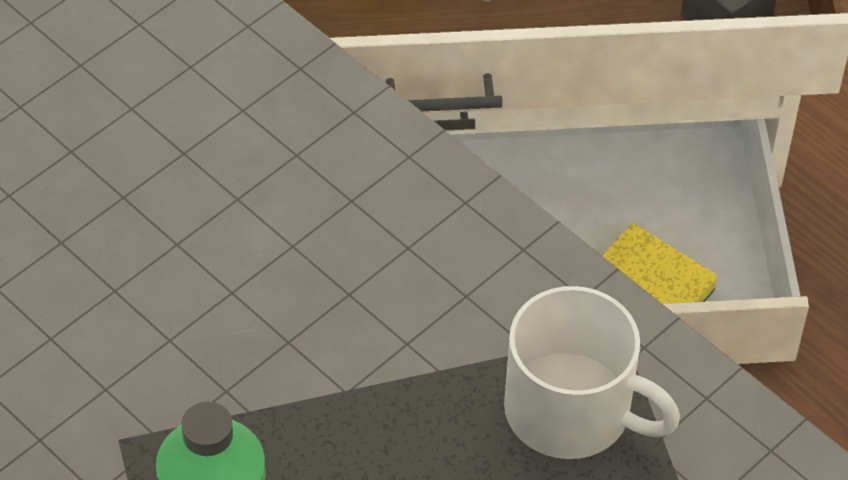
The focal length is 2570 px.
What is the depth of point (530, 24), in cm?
238.3
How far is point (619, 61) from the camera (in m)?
2.281
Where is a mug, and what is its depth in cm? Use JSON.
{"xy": [577, 358], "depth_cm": 171.7}
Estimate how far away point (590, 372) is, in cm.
171.1
